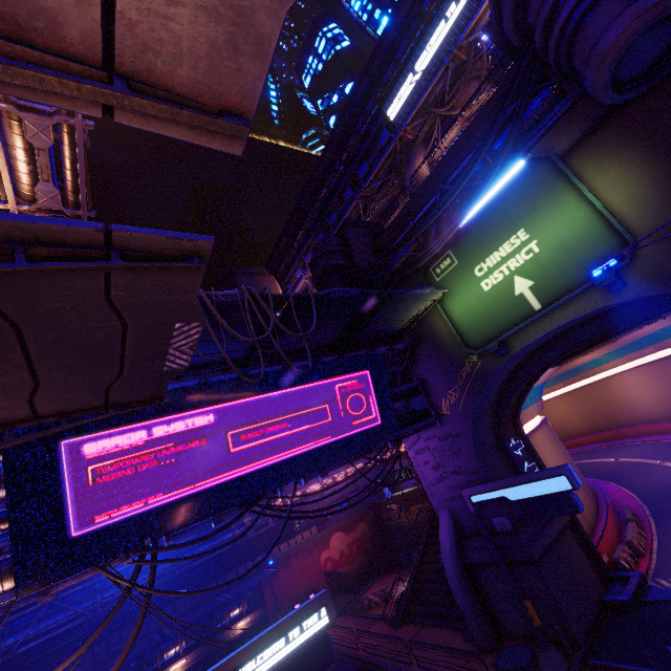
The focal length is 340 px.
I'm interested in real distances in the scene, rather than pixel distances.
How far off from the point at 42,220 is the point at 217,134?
1.46 meters

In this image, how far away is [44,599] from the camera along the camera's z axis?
973 centimetres

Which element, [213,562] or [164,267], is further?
[213,562]

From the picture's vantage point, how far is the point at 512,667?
44.1 feet

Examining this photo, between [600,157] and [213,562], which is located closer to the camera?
[600,157]

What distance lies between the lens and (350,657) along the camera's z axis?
21703mm

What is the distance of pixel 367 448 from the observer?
15.4 m

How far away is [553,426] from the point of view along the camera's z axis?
53312 mm

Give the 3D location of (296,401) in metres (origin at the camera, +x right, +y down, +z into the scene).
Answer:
(-1.63, 2.71, 13.88)

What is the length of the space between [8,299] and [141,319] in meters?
1.10

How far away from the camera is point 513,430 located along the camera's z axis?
20.5 m

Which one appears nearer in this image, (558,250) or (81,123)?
(81,123)

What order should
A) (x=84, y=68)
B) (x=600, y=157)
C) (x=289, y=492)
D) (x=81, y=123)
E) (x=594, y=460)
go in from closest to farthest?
(x=84, y=68) < (x=81, y=123) < (x=600, y=157) < (x=289, y=492) < (x=594, y=460)

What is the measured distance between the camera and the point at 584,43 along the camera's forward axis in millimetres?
10336

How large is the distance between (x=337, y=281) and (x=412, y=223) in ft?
20.0

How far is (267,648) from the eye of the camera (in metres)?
9.31

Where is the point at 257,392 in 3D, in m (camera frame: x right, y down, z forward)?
(-3.02, 2.21, 12.99)

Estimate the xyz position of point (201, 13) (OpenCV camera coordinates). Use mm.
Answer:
(-710, -1713, 1782)

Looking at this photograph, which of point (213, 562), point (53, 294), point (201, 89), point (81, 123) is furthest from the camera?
point (213, 562)

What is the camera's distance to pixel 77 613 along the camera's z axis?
22719mm

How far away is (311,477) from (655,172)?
1684cm

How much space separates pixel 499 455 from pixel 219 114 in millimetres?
20979

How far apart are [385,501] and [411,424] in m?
22.2
